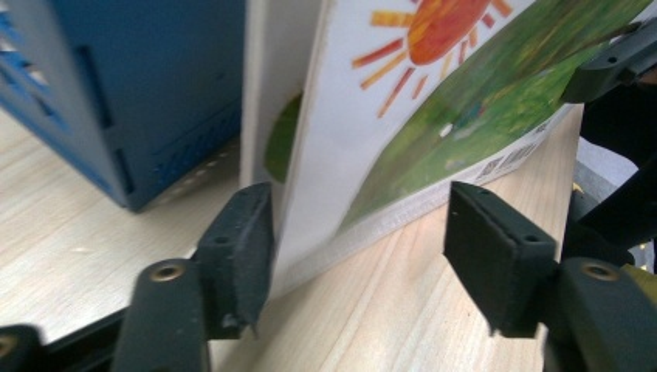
* **camera-to-blue three-slot file rack located at (140, 93) distance (cm):** 9.0
* **nearer the camera, the point at (13, 113) or the point at (656, 200):** point at (13, 113)
* **distant one of the point at (617, 324), the point at (225, 84):** point at (225, 84)
* **depth difference (the point at (465, 321) farther than the point at (73, 33)) (cm):** 8.6
* **depth of the point at (104, 72) (cm):** 7.6
* **distance between the blue three-slot file rack located at (140, 93) and the point at (13, 113) (cm):** 8.4
